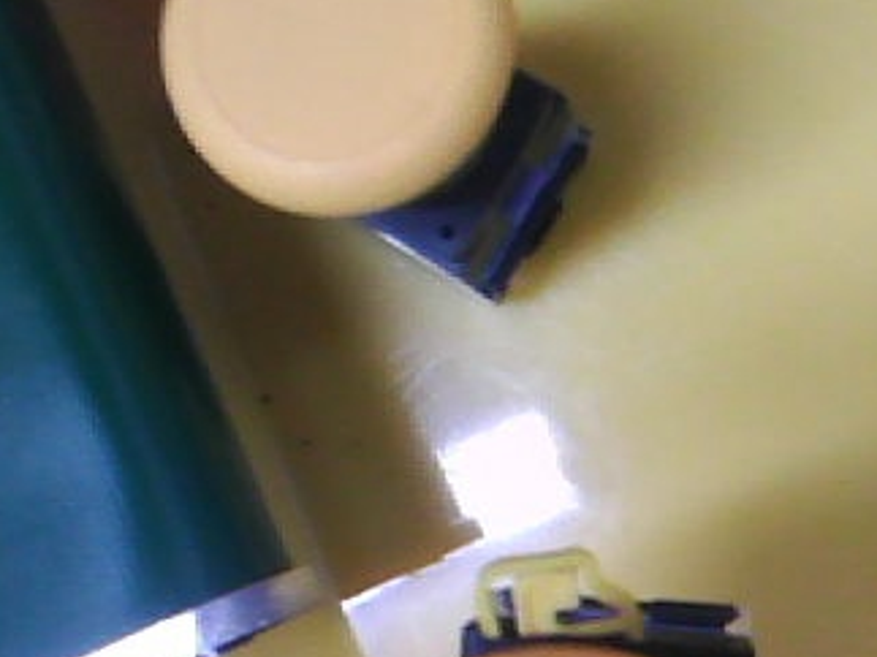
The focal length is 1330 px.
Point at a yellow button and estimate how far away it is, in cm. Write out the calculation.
Pixel: (335, 44)
Edge pixels: (161, 40), (514, 40)
Span in pixels = 514 − 161 = 353 px
Real span ≈ 3.9 cm
Distance from the camera = focal length × real span ÷ span in pixels = 1330 × 3.9 ÷ 353 = 14.7 cm
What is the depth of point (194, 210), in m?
0.224
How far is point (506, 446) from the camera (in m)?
0.218
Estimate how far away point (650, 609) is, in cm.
13.1
